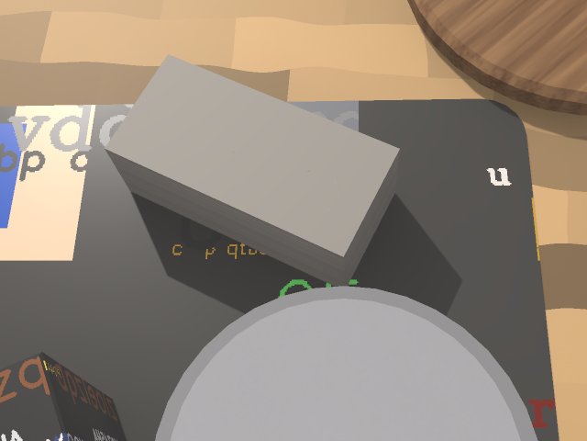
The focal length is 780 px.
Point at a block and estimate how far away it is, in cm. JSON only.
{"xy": [256, 169], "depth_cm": 25.6}
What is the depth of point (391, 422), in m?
0.145
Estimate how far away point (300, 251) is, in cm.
25.7
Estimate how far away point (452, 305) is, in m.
0.267
